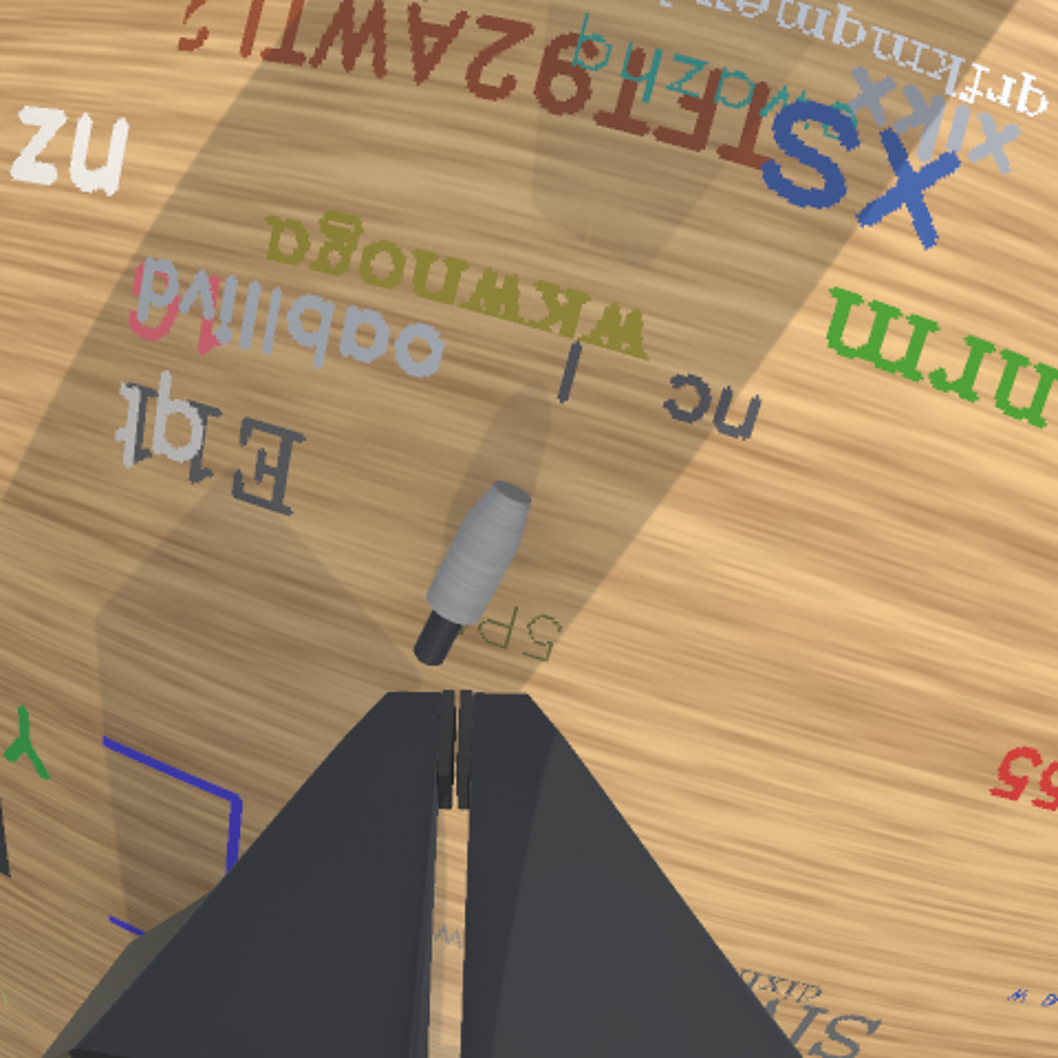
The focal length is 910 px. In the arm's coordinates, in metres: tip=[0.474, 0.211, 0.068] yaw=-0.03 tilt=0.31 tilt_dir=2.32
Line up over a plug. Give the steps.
Plug: at (472, 567)
Spot straight below the gripper: (506, 615)
Error right in the picture ≈ -0.003 m
Error up in the picture ≈ 0.012 m
Picture right, in the arm's axes = (cos(yaw), sin(yaw)) = (cos(-0.03), sin(-0.03)) = (1.000, -0.030)
Picture up, in the arm's axes = (-sin(yaw), cos(yaw)) = (0.030, 1.000)
Move = error right × picture right + error up × picture up = -0.003 × (1.000, -0.030) + 0.012 × (0.030, 1.000) = (-0.003, 0.012) m
New position = tip + move = (0.474, 0.211) + (-0.003, 0.012) = (0.471, 0.223) m
Distance to move = √((-0.003)² + 0.012²) = 0.012 m
Lined up before moving (within 0.02 m)? 0.012 < 0.02, so yes
